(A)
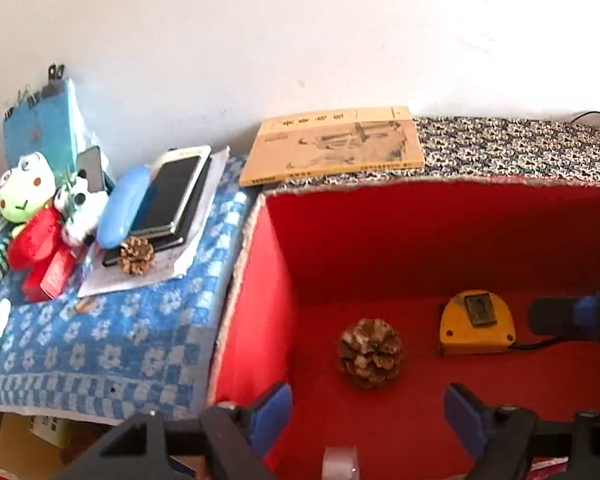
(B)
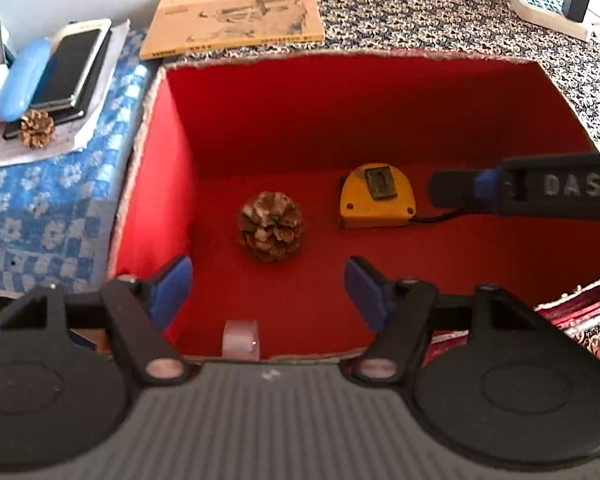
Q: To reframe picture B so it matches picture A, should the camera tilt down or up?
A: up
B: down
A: A
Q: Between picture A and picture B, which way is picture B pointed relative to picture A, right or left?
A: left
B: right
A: B
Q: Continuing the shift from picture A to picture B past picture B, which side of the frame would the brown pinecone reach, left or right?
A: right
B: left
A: B
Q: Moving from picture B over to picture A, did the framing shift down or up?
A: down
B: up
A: B
